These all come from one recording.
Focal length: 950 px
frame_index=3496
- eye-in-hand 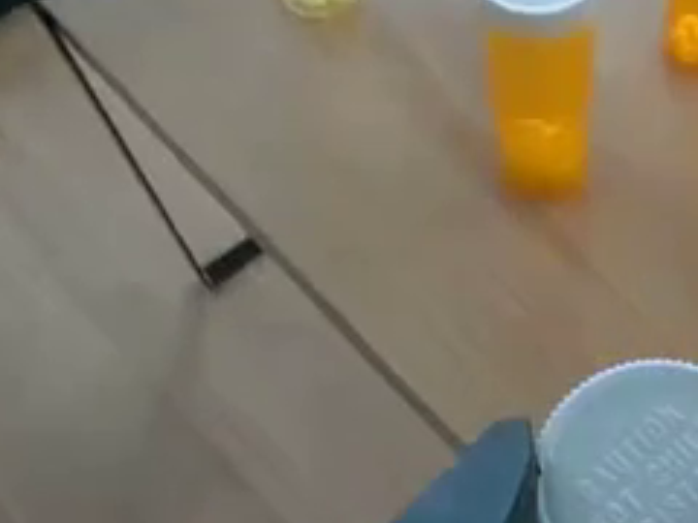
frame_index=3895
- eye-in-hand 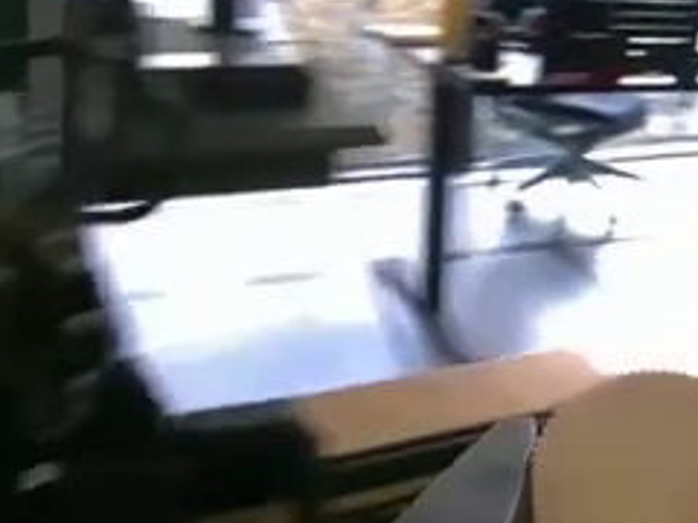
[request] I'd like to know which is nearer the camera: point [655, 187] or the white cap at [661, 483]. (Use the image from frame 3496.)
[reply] the white cap at [661, 483]
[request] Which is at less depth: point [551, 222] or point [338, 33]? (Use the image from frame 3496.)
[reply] point [551, 222]
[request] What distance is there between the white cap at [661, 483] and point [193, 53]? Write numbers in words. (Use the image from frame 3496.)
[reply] twenty-two centimetres
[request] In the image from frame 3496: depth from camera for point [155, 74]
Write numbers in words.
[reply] twenty-eight centimetres
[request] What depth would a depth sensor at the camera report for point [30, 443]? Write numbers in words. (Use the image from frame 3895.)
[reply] twenty-six centimetres
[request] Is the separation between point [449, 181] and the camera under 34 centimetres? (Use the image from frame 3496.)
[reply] yes
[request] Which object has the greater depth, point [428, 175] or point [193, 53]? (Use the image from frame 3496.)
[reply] point [193, 53]
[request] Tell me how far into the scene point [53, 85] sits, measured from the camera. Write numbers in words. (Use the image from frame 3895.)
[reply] thirty-four centimetres
